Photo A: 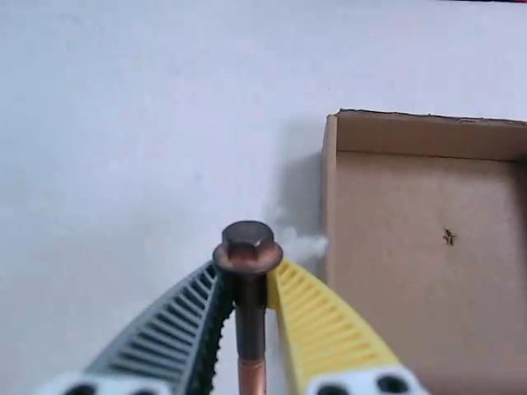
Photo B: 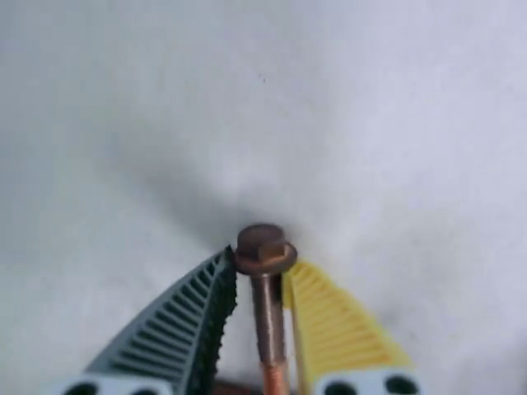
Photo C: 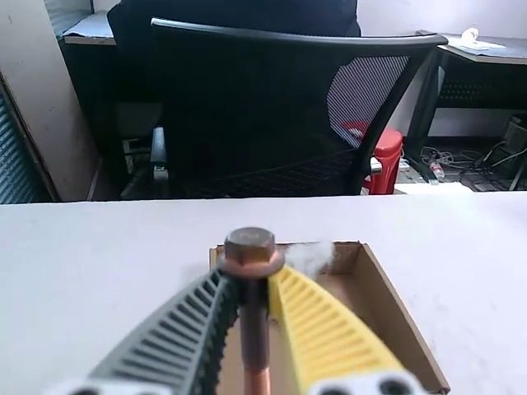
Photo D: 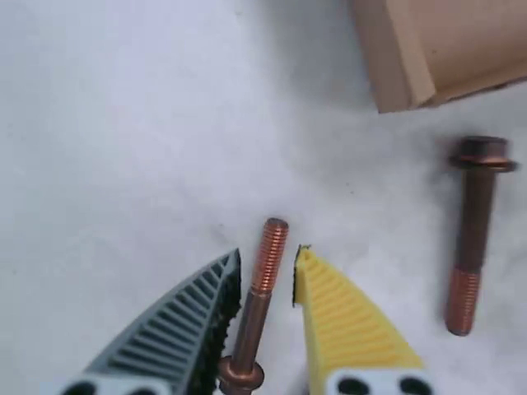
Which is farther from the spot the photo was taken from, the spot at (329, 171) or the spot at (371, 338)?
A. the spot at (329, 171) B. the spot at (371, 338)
A
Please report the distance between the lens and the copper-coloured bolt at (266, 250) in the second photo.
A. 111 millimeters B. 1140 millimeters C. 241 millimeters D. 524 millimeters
A
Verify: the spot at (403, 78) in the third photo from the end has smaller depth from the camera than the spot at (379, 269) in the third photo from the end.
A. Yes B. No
A
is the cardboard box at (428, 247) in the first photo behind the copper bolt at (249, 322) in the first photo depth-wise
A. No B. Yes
B
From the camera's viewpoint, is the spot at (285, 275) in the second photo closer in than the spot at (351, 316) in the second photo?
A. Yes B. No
B
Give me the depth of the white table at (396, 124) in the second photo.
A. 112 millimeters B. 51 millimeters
A
